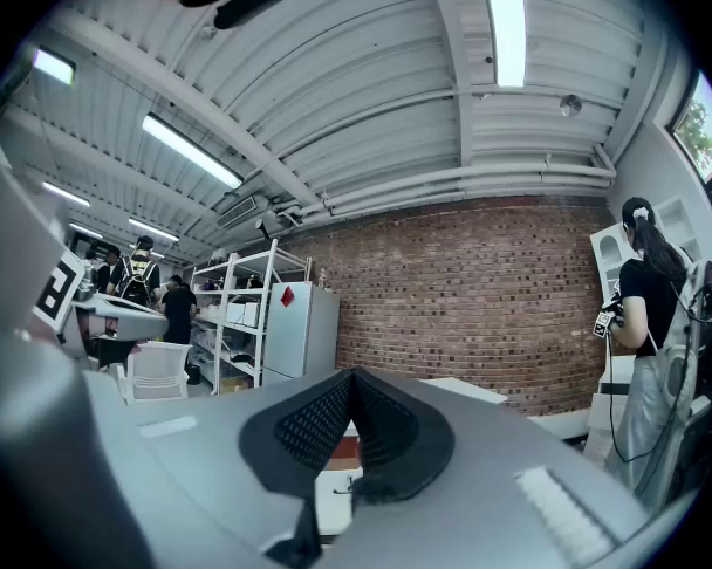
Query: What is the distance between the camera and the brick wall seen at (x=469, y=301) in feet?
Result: Around 4.6 feet
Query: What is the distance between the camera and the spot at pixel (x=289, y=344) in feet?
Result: Around 4.7 feet
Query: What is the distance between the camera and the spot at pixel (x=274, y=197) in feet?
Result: Around 7.5 feet
